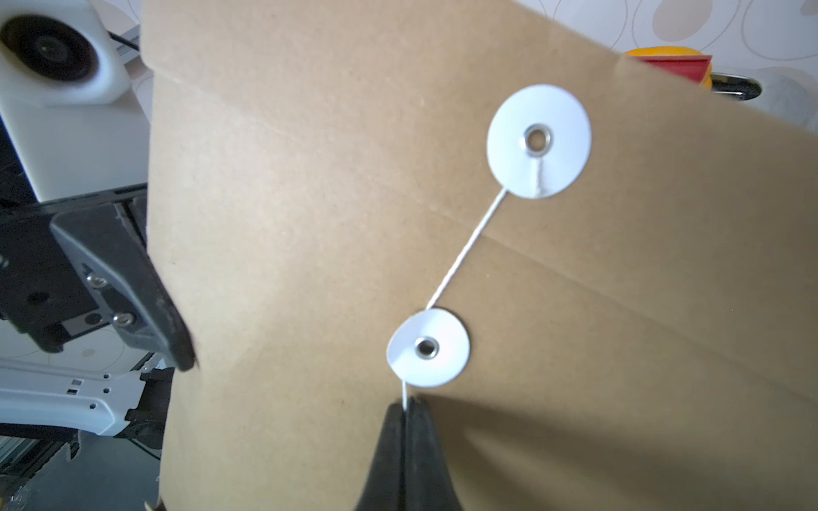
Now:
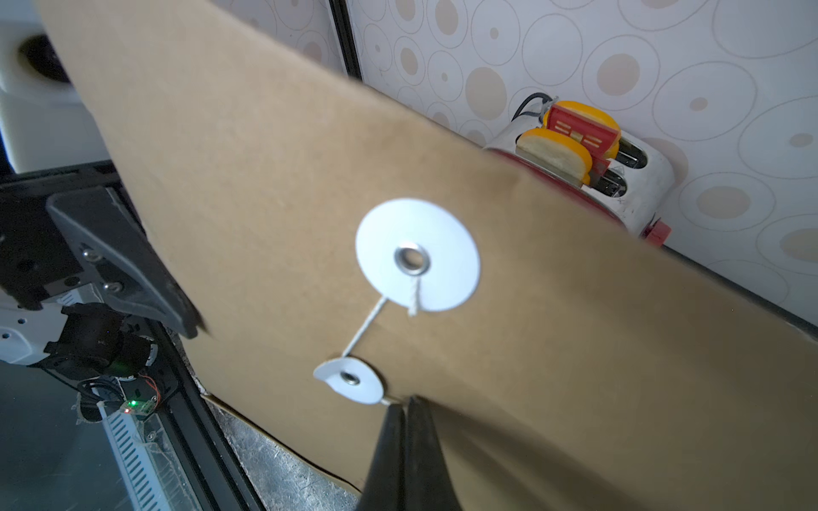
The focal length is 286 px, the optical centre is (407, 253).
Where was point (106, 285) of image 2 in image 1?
[116, 317]
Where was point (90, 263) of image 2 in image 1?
[96, 290]
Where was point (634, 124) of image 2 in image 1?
[719, 63]
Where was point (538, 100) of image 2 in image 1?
hidden
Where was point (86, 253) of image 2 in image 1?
[89, 278]
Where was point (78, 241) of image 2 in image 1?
[80, 262]
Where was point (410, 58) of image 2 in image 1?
hidden
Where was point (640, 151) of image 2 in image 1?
[746, 81]
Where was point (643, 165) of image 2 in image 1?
[755, 95]
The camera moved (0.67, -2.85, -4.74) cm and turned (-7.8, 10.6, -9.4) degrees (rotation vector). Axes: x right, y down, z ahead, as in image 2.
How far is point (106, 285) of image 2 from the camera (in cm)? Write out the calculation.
Match in image 1: (116, 317)
Lens distortion: small
Corrected for the turn = (116, 317) rotated by (7.8, -10.6, 9.4) degrees = (-19, 224)
Shift in x = -19 − 106 = -125 px
Pixels from centre = -19 − 407 = -426 px
Depth = (focal length × move right − pixels from centre × move ahead) / shift = (286 × 0.67 − (-426) × (-4.74)) / (-125) = (191.62 − 2019.24) / (-125) = -1827.62 / (-125) = 14.6 cm
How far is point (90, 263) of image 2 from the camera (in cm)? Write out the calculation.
Match in image 1: (96, 290)
Lens distortion: small
Corrected for the turn = (96, 290) rotated by (7.8, -10.6, 9.4) degrees = (-52, 185)
Shift in x = -52 − 90 = -142 px
Pixels from centre = -52 − 407 = -459 px
Depth = (focal length × move right − pixels from centre × move ahead) / shift = (286 × 0.67 − (-459) × (-4.74)) / (-142) = (191.62 − 2175.66) / (-142) = -1984.04 / (-142) = 14.0 cm
